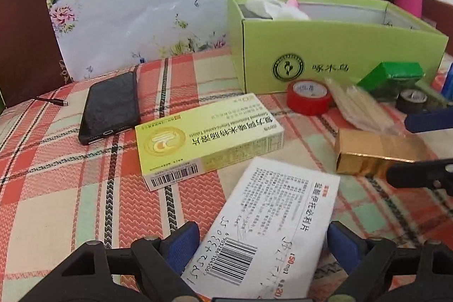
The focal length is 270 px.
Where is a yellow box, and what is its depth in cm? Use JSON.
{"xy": [204, 139], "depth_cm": 20.8}
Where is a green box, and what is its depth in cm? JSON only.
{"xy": [350, 33], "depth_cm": 24.8}
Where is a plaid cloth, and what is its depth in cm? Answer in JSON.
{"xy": [53, 193], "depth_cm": 18.4}
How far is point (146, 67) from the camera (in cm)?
35.9
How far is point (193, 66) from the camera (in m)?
0.348
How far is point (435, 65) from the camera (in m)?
0.295
